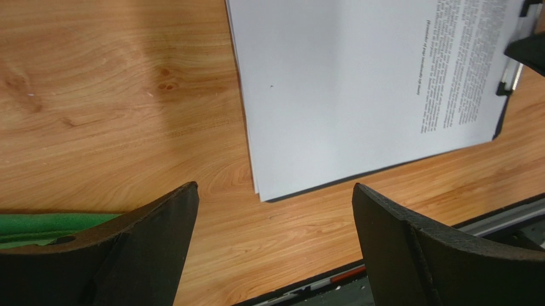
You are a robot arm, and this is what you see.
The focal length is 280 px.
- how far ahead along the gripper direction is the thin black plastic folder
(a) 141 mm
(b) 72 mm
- a
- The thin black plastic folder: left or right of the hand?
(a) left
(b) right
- b
